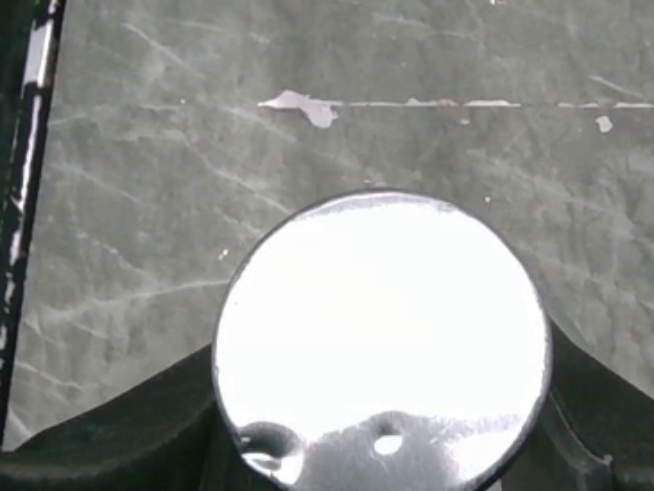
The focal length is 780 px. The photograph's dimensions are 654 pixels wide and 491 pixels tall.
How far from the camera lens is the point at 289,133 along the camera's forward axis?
35.4cm

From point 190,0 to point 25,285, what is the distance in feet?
0.493

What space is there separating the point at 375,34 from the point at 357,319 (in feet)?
0.962

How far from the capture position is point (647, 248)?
31.2cm

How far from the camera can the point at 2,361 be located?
1.195 feet

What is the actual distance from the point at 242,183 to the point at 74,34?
0.114m

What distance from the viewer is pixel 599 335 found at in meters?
0.311

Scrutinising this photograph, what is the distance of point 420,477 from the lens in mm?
73

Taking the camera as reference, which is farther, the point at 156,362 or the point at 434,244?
the point at 156,362

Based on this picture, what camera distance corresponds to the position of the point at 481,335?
0.077 m

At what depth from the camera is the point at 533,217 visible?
12.76 inches

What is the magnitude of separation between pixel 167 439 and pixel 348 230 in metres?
0.027

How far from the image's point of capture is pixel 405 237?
81mm

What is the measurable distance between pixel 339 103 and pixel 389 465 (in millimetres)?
290

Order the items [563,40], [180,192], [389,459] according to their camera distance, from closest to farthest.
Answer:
[389,459] < [563,40] < [180,192]

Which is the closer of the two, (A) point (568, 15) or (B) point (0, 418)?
(A) point (568, 15)

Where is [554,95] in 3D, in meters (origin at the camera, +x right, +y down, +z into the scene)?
(0.101, -0.066, 0.330)

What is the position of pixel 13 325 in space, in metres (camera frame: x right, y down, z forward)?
(-0.136, 0.034, 0.366)

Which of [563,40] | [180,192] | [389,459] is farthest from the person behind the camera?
[180,192]

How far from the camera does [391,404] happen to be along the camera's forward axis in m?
0.075

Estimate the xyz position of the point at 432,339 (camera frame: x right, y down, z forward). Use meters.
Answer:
(0.011, 0.009, 0.077)

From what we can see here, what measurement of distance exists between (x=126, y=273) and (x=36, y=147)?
7.6 cm

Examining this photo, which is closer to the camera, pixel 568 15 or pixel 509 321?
pixel 509 321
